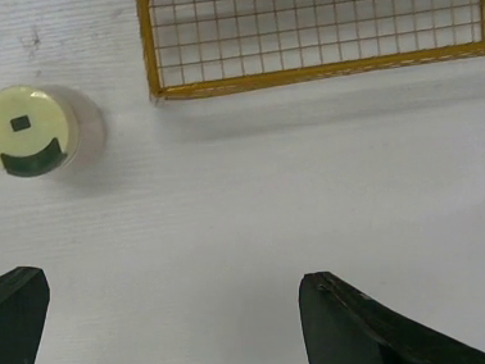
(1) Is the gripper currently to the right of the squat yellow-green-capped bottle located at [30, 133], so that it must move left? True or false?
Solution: True
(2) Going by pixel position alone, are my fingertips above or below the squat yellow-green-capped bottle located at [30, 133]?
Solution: Below
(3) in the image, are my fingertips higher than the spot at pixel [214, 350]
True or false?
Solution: True
